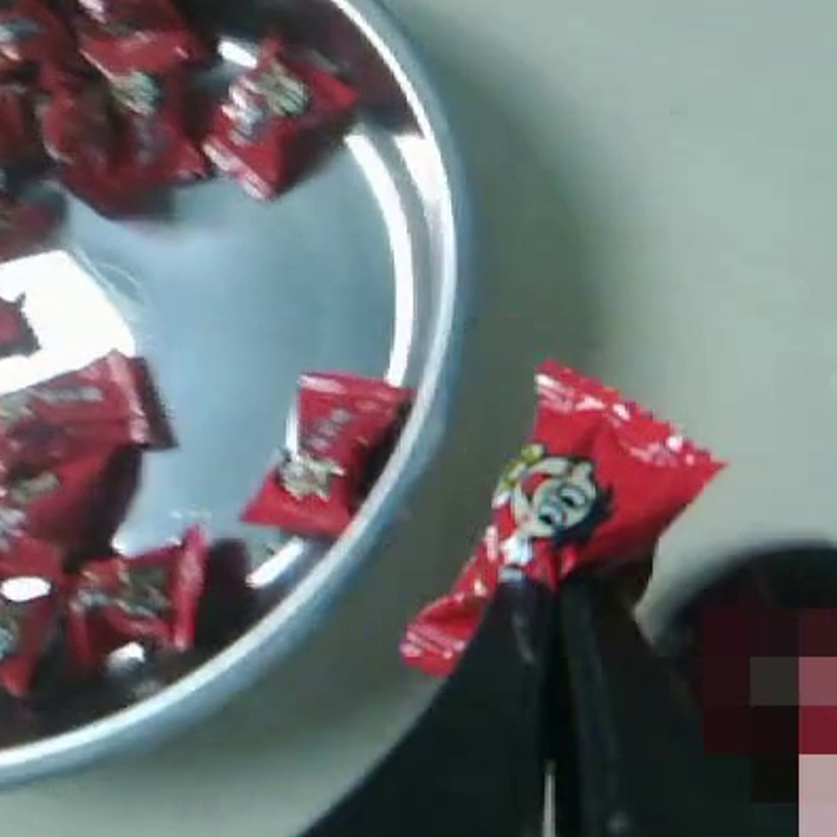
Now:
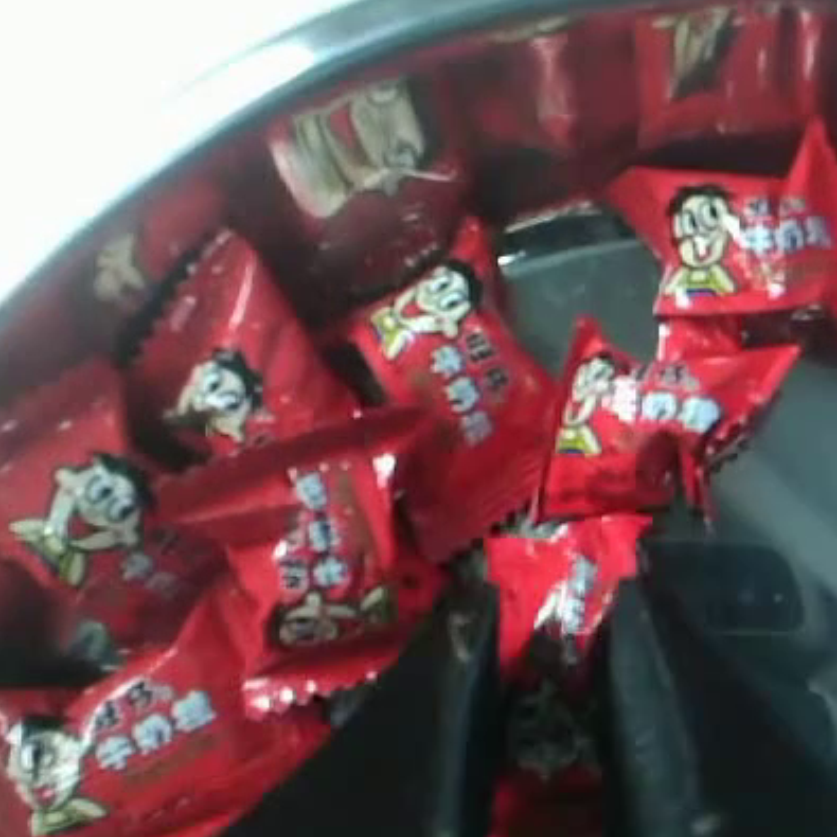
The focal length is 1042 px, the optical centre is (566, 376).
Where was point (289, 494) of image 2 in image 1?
out of view
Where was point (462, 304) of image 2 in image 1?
out of view
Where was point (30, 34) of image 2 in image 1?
out of view
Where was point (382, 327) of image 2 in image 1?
out of view
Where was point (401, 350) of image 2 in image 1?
out of view
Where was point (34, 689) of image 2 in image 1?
out of view
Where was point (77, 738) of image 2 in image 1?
out of view
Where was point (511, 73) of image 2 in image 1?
out of view
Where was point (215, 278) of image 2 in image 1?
out of view
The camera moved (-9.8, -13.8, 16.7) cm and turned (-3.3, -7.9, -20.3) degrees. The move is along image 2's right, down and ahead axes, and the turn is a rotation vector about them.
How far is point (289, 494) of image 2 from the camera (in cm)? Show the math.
Match in image 1: out of view, so can't triangulate
Depth ≈ 13.0 cm
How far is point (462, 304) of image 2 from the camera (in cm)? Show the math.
Match in image 1: out of view, so can't triangulate
Depth ≈ 13.7 cm
